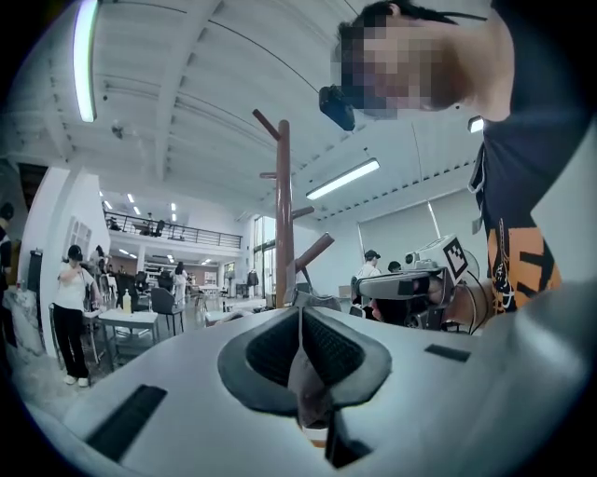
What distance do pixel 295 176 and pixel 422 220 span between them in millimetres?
2837

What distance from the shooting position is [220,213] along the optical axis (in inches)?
200.78

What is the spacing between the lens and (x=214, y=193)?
2.261 m

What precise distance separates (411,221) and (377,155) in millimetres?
1810

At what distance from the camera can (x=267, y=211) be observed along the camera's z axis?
9.805ft

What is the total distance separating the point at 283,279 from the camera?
23.0 cm

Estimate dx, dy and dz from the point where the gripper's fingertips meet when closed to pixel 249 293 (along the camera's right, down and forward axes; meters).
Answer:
(-1.998, 2.219, 5.175)

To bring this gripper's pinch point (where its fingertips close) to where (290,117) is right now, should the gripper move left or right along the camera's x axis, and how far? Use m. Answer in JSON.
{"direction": "left", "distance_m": 0.100}

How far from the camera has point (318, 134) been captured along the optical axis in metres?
1.499

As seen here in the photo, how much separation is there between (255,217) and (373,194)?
4.228m

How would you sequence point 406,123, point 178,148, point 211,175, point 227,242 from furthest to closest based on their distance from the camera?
point 227,242 > point 211,175 > point 178,148 > point 406,123

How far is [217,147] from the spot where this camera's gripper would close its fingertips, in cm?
215.4

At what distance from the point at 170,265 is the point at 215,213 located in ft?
9.278

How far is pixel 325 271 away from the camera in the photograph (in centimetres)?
381.6

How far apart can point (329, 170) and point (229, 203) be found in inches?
74.44

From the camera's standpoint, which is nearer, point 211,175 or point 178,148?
point 178,148

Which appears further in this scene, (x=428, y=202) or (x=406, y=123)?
(x=428, y=202)

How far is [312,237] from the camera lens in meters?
4.054

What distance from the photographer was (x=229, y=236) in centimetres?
513.0

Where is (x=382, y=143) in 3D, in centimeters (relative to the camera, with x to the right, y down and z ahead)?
(116.4, -130.6, 157.1)

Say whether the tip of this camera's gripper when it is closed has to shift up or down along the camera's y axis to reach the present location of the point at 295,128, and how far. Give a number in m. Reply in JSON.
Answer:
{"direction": "up", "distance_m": 1.336}

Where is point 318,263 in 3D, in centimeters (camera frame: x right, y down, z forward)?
(56.2, 73.3, 397.6)

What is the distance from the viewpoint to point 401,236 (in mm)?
2765

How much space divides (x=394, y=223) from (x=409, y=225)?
0.363 m

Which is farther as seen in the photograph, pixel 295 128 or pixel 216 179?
pixel 216 179

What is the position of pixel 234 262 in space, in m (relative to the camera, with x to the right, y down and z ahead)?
(-2.481, 0.949, 5.117)

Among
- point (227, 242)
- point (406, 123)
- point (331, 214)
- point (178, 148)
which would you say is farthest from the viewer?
point (227, 242)
